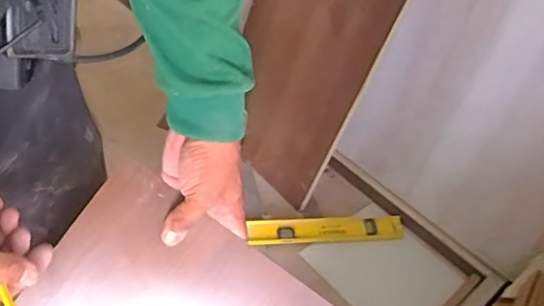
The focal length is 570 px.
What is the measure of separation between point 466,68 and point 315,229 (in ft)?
1.567

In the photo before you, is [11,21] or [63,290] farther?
[63,290]

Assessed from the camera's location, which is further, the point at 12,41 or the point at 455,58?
the point at 455,58

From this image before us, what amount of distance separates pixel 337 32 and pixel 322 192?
1.545 ft

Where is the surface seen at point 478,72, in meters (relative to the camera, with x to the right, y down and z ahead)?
(0.399, -0.155, 1.162)

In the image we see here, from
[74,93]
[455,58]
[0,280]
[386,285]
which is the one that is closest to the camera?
[0,280]

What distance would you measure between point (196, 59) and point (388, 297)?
95.6 centimetres

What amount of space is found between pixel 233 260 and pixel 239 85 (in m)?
0.173

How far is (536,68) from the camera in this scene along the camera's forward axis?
3.553 feet

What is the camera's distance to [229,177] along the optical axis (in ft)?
1.652

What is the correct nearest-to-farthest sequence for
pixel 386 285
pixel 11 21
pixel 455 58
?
pixel 11 21 < pixel 455 58 < pixel 386 285

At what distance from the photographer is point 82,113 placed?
26.10 inches

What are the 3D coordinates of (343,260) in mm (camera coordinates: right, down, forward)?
(160, 250, 1312)

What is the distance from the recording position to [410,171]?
1355mm

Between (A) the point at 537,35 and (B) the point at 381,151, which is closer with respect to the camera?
(A) the point at 537,35

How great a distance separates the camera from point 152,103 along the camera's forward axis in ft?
5.541

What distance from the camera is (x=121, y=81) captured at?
5.488ft

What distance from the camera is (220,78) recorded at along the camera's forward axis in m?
0.468

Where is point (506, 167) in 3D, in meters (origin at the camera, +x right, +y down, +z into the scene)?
(0.463, 0.031, 1.179)

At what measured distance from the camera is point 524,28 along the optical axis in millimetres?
1072

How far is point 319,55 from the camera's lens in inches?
49.25

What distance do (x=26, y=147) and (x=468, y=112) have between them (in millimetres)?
907

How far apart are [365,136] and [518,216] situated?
0.394 metres
